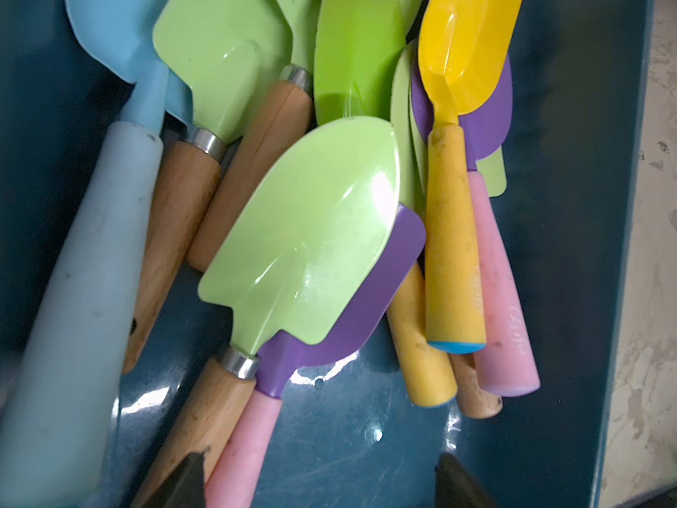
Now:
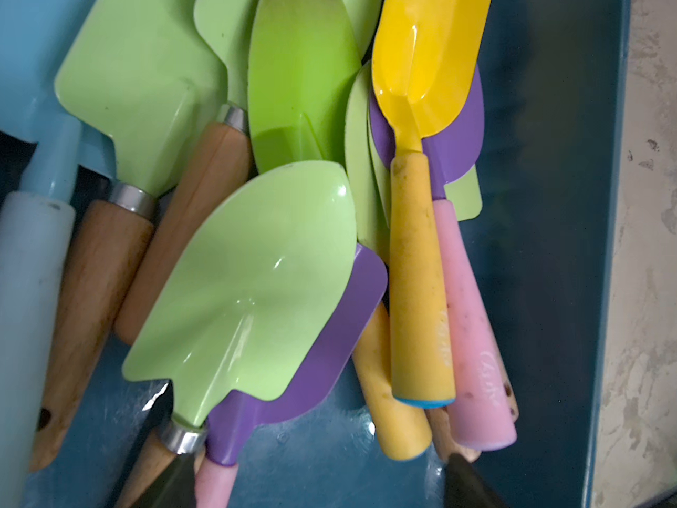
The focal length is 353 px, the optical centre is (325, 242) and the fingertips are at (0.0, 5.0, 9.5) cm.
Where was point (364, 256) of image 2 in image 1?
[404, 215]
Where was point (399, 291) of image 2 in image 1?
[437, 246]
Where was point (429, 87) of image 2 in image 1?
[464, 68]
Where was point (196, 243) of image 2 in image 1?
[266, 181]
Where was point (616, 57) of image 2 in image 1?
[640, 47]
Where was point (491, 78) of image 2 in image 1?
[521, 66]
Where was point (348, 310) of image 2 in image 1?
[388, 264]
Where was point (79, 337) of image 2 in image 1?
[162, 258]
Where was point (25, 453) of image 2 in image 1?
[124, 346]
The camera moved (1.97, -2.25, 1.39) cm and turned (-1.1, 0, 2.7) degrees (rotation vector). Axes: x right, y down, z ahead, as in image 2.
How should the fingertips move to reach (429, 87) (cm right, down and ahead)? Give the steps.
In image 1: (464, 68)
Lens distortion: small, but non-square pixels can throw off triangulation
Depth ≈ 17.0 cm
Right of the camera ≈ 5.0 cm
Down from the camera ≈ -7.0 cm
Offset = (right, down, depth) − fingertips = (5.0, -7.0, 17.0) − (0.0, 5.0, 9.5) = (5.0, -12.0, 7.5) cm
Between the fingers? no
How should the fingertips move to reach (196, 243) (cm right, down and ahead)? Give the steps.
In image 1: (266, 181)
Lens distortion: small
With the camera's turn undone = (266, 181) rotated by (1.1, 0, -2.7) degrees = (263, 177)
Shift in x = 263 − 196 = 67 px
Pixels from centre = 263 − 325 = -62 px
Depth = (focal length × move right − pixels from centre × move ahead) / shift = (353 × 1.97 − (-62) × 1.39) / 67 = (695.41 − (-86.18)) / 67 = 781.59 / 67 = 11.7 cm
Right of the camera = (x − centre x) × depth / focal length = (196 − 325) × 11.7 / 353 = -4.3 cm
Down from the camera = (y − centre y) × depth / focal length = (243 − 242) × 11.7 / 353 = 0.0 cm
Offset = (right, down, depth) − fingertips = (-4.3, 0.0, 11.7) − (0.0, 5.0, 9.5) = (-4.3, -5.0, 2.2) cm
Between the fingers? no
